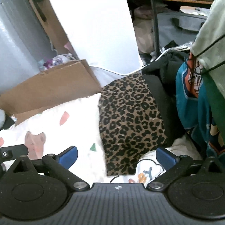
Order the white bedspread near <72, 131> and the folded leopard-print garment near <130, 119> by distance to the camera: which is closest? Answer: folded leopard-print garment
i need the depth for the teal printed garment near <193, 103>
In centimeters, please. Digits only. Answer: 27.0
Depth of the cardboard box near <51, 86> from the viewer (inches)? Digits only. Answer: 22.3
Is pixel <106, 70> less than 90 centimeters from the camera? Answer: yes
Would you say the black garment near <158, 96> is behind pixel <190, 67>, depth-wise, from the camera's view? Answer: yes
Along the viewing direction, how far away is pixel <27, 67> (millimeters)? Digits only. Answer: 555
